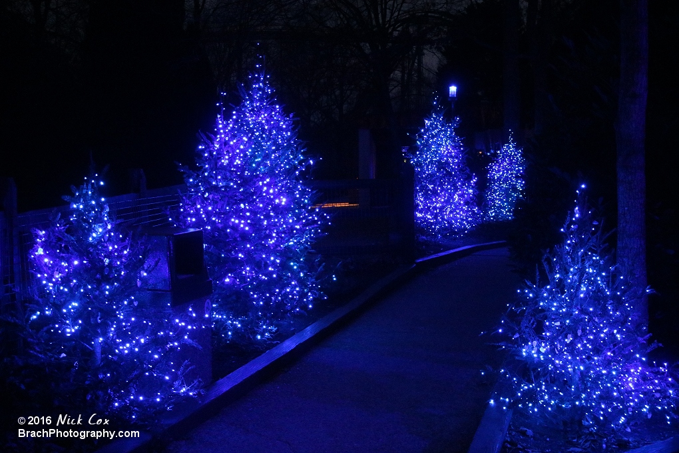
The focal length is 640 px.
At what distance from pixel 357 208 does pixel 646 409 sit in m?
8.15

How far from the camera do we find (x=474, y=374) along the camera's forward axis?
680cm

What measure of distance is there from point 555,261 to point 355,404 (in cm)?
226

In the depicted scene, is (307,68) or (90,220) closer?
(90,220)

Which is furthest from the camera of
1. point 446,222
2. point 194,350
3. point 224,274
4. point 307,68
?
point 307,68

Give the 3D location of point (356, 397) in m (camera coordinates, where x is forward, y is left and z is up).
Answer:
(6.04, -0.16, -1.61)

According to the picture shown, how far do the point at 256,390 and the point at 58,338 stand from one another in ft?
6.77

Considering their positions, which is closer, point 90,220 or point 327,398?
point 90,220

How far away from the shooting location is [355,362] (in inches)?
281

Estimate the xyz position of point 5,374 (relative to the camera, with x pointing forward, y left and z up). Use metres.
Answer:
(4.57, 2.38, -1.06)

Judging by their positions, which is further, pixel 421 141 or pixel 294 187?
pixel 421 141

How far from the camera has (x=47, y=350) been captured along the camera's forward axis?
4.75 m

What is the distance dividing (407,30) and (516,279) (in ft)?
25.0

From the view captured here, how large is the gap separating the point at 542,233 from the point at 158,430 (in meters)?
4.78

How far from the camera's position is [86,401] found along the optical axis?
4.64 meters

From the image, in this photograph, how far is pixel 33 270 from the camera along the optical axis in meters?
5.07

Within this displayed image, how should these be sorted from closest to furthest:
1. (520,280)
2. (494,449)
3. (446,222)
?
(494,449)
(520,280)
(446,222)

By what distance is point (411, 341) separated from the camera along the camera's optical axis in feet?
26.3

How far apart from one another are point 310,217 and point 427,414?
12.4 feet

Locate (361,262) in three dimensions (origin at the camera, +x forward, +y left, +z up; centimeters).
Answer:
(1268, -43, -70)

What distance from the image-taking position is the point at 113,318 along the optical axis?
4.86 meters

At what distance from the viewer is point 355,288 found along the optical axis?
10625 mm

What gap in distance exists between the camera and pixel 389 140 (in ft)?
75.7
